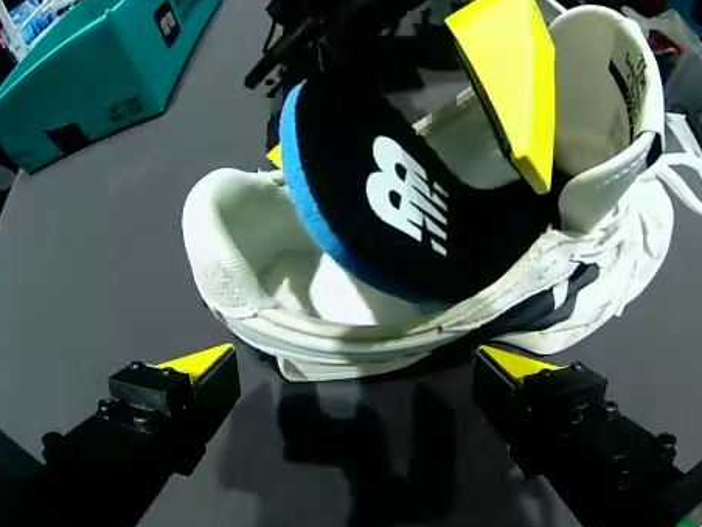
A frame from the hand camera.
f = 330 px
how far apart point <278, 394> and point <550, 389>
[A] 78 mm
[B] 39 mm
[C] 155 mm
C
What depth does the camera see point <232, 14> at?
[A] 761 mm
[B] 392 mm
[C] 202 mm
B
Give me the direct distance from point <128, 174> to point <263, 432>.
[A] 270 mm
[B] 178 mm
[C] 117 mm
A
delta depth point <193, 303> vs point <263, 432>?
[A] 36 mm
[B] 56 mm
A
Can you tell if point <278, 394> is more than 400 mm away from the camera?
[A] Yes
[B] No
B
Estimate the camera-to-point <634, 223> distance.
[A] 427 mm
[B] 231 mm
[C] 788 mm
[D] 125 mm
D
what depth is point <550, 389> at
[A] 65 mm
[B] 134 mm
A
